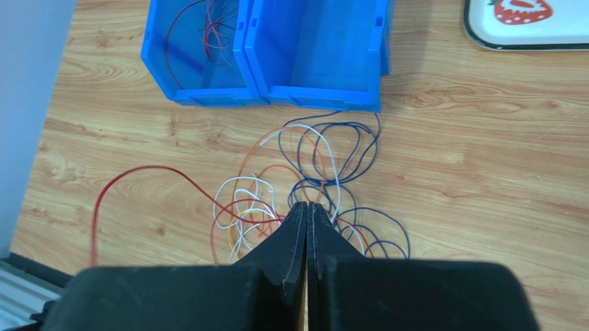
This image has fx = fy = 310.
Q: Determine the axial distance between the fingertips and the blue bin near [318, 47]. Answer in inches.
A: around 13.4 inches
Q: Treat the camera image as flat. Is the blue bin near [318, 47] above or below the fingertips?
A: above
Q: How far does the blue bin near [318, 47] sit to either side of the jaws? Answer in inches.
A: right 0.6 inches
